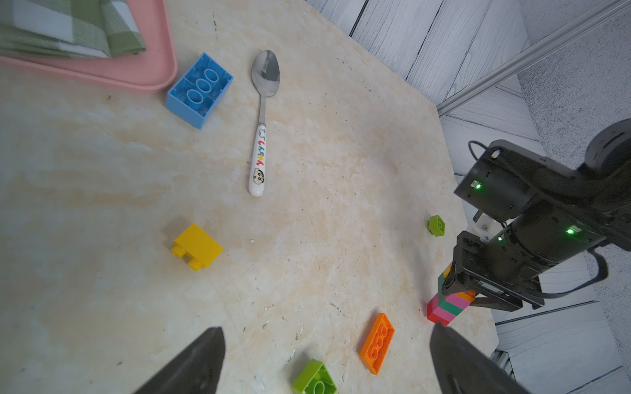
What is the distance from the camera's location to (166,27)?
0.209 metres

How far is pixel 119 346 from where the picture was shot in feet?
0.490

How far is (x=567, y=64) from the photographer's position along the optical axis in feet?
1.898

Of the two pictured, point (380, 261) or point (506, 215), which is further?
point (380, 261)

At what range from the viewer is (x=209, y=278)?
0.637 feet

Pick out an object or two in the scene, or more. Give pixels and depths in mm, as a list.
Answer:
- pink tray (150, 65): 202 mm

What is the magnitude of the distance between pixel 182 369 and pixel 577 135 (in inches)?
34.67

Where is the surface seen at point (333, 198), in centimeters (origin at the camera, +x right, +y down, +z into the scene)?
(1.6, -1.4, 32.4)

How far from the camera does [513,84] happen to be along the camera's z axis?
0.644 metres

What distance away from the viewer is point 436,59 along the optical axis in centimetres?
60.3

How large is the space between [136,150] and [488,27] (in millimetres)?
773

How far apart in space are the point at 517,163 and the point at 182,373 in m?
0.278

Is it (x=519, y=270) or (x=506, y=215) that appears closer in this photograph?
(x=506, y=215)

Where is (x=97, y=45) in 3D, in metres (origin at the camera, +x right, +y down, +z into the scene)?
(-0.171, -0.117, 0.168)

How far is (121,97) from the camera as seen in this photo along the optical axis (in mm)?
183

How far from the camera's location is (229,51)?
0.267 meters

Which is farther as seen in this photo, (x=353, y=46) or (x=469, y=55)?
(x=469, y=55)

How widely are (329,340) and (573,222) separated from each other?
0.259m
